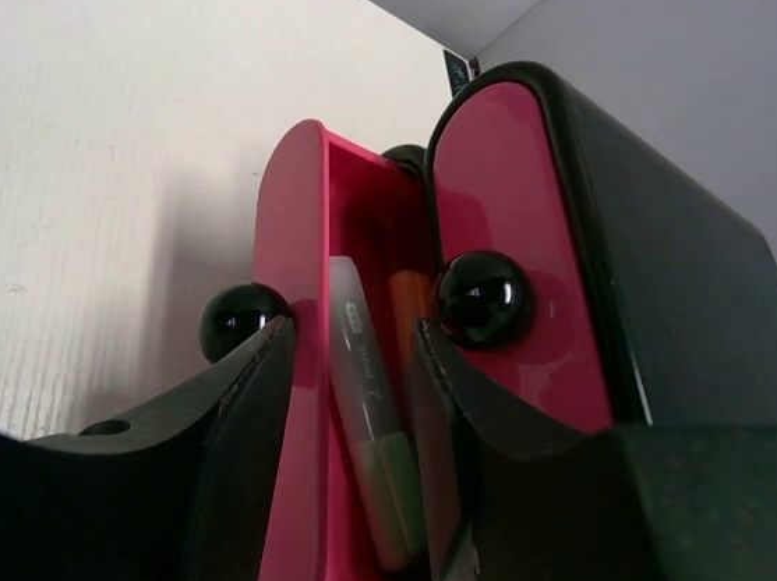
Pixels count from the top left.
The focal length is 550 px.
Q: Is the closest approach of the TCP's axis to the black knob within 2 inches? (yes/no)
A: yes
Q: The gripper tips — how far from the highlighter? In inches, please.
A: 2.1 inches
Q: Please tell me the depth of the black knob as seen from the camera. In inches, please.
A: 6.2 inches
